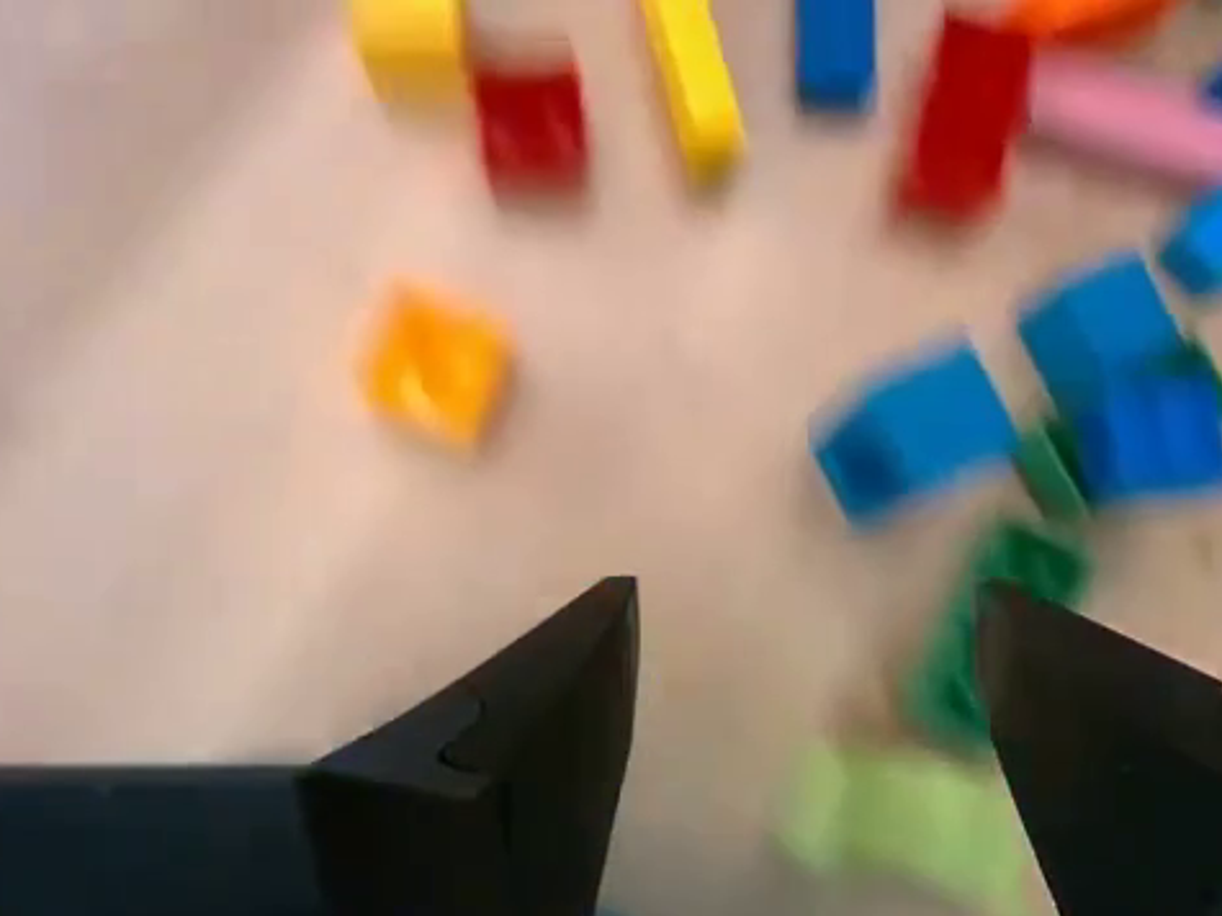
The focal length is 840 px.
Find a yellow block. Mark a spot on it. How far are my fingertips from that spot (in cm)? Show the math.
Where the fingertips would meet: at (787, 616), depth ≈ 11.0 cm
Yellow block: at (688, 52), depth ≈ 24.7 cm
Forward = object depth - fingertip depth = 24.7 - 11.0 = 13.7 cm
Right of the fingertips ≈ -1.7 cm
Down from the fingertips ≈ -14.4 cm
Straight-line distance = sqrt(forward^2 + right^2 + down^2) = sqrt(13.7^2 + (-1.7)^2 + (-14.4)^2) = 19.9 cm
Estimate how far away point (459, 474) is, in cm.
24.0
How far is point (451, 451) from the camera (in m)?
0.241
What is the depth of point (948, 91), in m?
0.260
